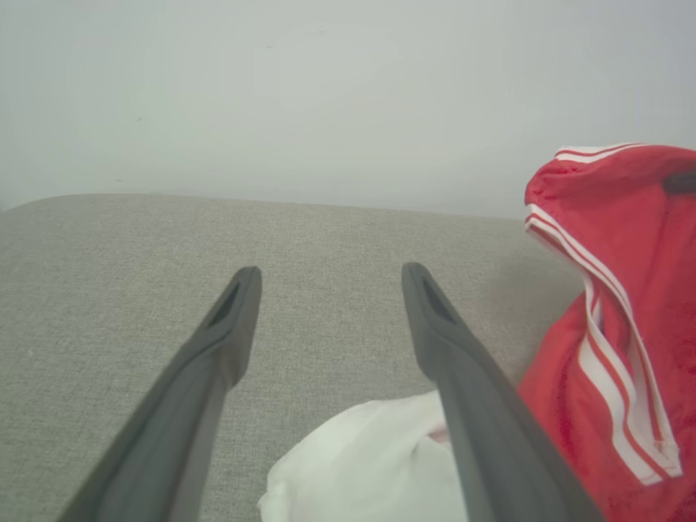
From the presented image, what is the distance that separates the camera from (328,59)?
503mm

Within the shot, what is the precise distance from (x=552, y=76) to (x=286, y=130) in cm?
41.6

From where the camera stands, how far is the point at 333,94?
1.739 feet

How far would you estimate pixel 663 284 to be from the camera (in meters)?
0.221

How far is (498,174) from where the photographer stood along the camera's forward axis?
606mm

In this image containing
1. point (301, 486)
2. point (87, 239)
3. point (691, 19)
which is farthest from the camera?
point (691, 19)

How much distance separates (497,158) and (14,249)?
2.120 feet

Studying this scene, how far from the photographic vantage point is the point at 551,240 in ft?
0.733

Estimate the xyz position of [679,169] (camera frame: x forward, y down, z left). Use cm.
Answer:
(22.5, -6.1, -22.0)

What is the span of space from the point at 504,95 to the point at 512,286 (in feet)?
1.171

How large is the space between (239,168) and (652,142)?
70.2 cm

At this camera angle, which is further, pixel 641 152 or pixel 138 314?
pixel 138 314

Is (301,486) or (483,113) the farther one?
(483,113)

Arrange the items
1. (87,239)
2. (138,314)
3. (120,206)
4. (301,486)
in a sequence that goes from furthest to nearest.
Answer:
(120,206) > (87,239) > (138,314) > (301,486)

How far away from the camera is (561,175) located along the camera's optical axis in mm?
238

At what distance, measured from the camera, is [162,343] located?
0.243 m

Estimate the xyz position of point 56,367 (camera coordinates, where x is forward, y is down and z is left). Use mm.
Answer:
(223, 68, 188)

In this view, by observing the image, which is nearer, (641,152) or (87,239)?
(641,152)

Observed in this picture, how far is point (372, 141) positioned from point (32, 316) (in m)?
0.479

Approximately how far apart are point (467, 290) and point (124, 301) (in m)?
0.283

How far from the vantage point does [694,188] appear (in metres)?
0.221

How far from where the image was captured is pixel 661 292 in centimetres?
22.0

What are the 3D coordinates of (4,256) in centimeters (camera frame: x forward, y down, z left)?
(31.5, -0.4, 31.7)
